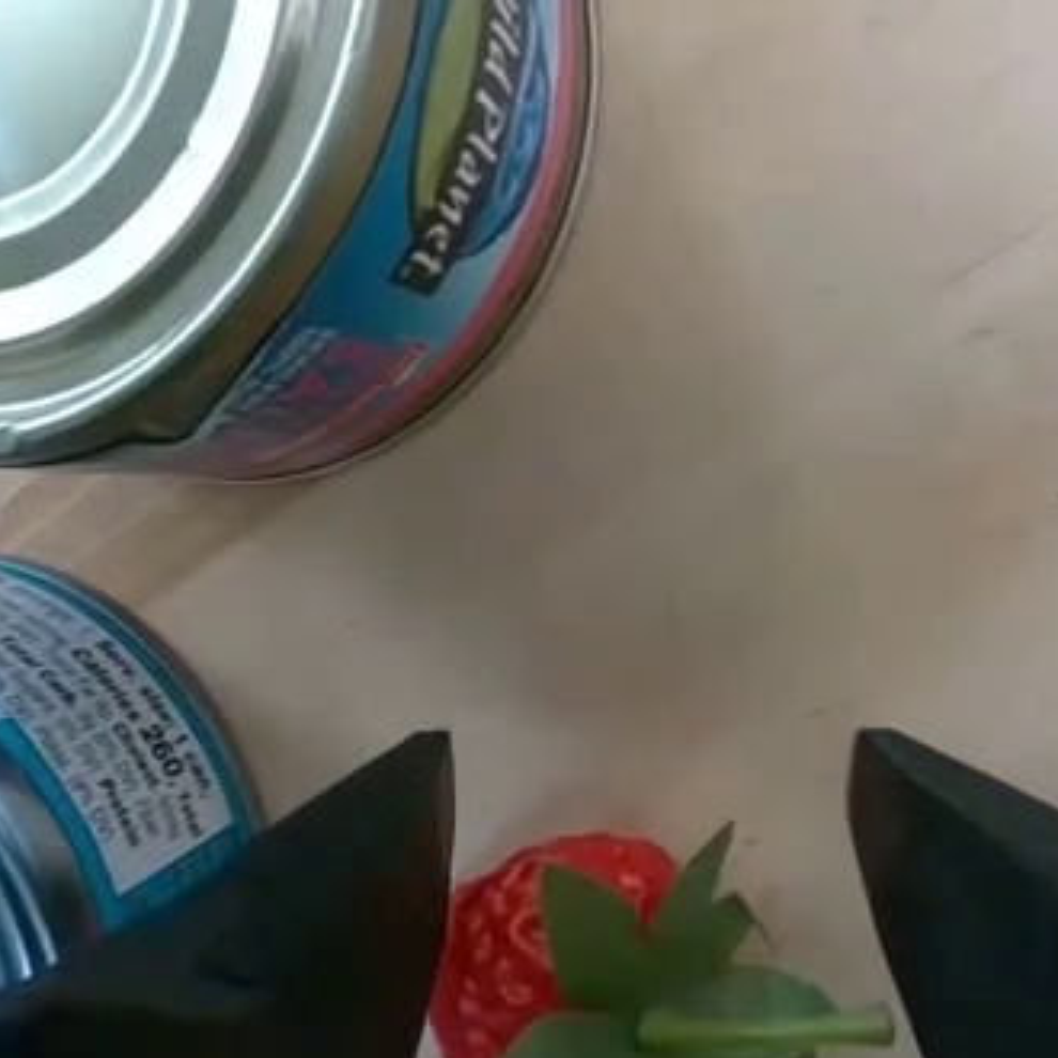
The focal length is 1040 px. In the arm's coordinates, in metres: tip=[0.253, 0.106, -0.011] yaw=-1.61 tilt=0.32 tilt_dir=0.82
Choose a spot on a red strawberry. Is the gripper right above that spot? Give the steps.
Red strawberry: pixel (575, 960)
Spot straight below the gripper: (670, 752)
Gap right in the picture ≈ -0.007 m
Gap up in the picture ≈ -0.017 m
Picture right, in the arm's axes = (cos(yaw), sin(yaw)) = (cos(-1.61), sin(-1.61)) = (-0.039, -0.999)
Picture up, in the arm's axes = (-sin(yaw), cos(yaw)) = (0.999, -0.039)
Move = gap right × picture right + gap up × picture up = -0.007 × (-0.039, -0.999) + (-0.017) × (0.999, -0.039) = (-0.017, 0.008) m
New position = tip + move = (0.253, 0.106) + (-0.017, 0.008) = (0.236, 0.114) m
Distance to move = √((-0.017)² + 0.008²) = 0.019 m
Lined up (within 0.02 m)? 0.019 < 0.02, so yes
